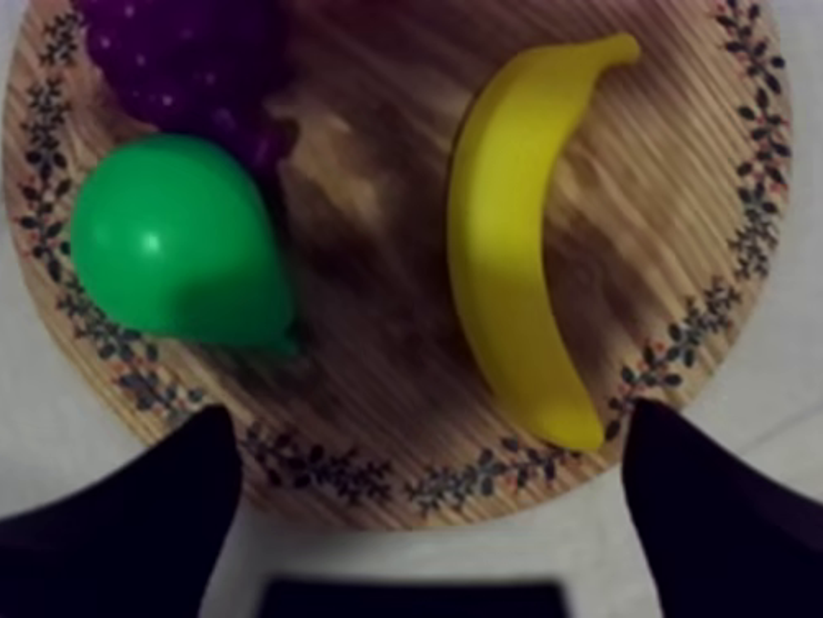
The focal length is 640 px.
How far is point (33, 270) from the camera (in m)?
0.20
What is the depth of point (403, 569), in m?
0.25
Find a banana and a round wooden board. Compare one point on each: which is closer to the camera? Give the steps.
Banana: at (533, 102), depth ~ 19.3 cm
Round wooden board: at (383, 449), depth ~ 23.1 cm
Comparison: 19.3 < 23.1
Answer: banana
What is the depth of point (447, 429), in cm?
23.3
